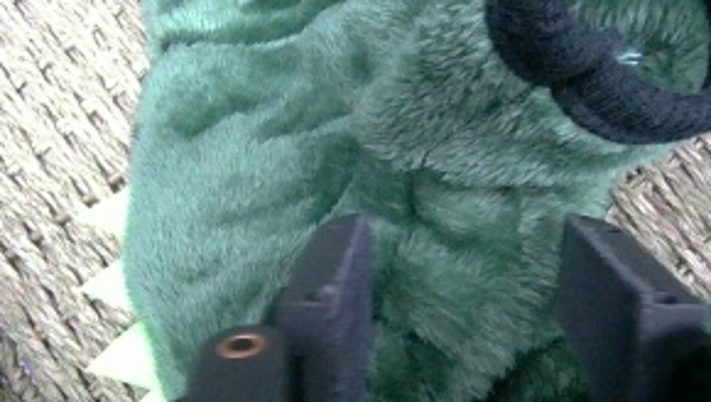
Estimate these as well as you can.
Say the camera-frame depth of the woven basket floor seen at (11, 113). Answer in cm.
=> Close to 20.0 cm.
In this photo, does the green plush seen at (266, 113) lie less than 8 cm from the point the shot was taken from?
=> No
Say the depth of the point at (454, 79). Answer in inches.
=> About 4.2 in from the camera.
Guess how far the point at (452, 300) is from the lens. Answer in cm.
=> The camera is 9.9 cm from the point at (452, 300).
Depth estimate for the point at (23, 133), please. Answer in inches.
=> Looks like 7.8 in.
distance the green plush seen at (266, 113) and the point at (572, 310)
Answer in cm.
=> 8.3 cm or so.
